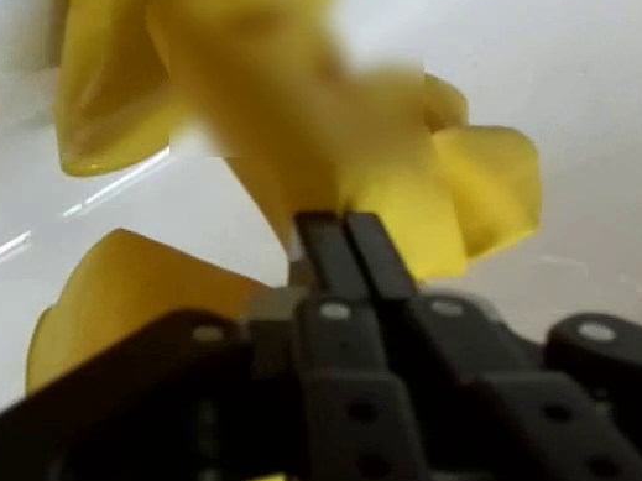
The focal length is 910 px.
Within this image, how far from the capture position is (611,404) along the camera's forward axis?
0.403 ft

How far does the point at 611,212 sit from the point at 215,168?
18.0 centimetres

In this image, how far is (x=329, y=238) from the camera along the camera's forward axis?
15.8cm

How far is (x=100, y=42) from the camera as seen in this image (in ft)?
0.74

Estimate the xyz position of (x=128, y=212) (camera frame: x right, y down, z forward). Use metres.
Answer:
(-0.083, -0.012, 0.384)

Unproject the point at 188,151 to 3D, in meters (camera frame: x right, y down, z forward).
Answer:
(-0.057, -0.038, 0.387)

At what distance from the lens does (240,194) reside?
1.300 ft

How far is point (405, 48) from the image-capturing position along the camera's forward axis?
405mm

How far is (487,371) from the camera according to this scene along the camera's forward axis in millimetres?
116

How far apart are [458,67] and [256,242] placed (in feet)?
0.39

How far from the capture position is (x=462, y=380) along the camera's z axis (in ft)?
0.38

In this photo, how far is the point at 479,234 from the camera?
198 mm

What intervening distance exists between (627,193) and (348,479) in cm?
37.4

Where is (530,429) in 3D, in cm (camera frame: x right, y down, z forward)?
(2.1, 1.9, 10.0)

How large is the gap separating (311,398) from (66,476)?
28 millimetres

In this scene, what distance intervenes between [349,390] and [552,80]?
1.132 ft

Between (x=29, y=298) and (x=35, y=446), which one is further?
(x=29, y=298)

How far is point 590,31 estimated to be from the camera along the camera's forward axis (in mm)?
425
